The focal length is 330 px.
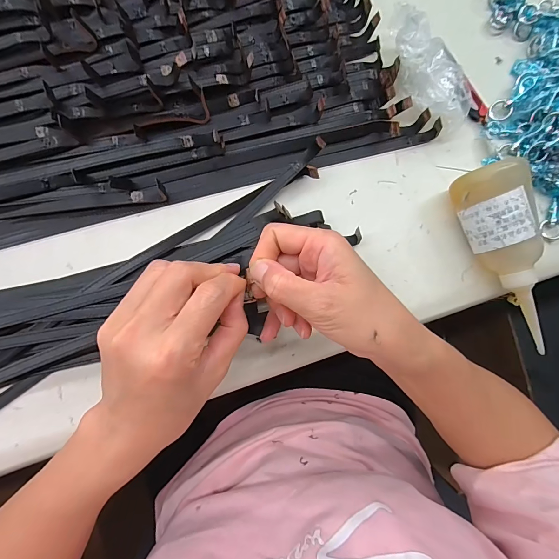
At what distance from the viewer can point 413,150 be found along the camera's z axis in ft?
1.186

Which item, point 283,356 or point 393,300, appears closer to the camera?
point 393,300

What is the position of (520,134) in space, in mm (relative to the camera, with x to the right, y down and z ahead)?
(263, -159, 359)

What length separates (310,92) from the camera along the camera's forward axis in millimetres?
348

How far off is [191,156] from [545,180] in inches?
14.77

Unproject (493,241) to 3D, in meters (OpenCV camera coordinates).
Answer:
(0.198, -0.035, 0.303)

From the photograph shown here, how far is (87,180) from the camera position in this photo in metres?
0.322

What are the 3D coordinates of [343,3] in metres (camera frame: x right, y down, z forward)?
(0.074, -0.318, 0.379)

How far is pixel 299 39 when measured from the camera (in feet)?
1.189

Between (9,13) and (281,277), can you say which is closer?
(281,277)

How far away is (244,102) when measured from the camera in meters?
0.343

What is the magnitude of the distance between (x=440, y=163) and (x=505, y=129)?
8.6cm

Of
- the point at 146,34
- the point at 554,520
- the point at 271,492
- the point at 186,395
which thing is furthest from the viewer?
the point at 146,34

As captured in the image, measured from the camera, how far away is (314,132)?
0.350 metres

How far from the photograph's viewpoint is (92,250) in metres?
0.321

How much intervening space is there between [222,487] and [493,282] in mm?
353

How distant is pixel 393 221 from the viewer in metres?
0.345

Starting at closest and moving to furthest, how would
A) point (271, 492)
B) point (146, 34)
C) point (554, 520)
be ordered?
point (554, 520)
point (271, 492)
point (146, 34)

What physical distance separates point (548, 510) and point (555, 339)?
1.498m

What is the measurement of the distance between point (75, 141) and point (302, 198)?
0.226 m

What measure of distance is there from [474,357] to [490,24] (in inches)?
32.34

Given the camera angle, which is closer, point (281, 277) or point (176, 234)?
point (281, 277)

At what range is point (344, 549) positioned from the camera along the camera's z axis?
8.65 inches
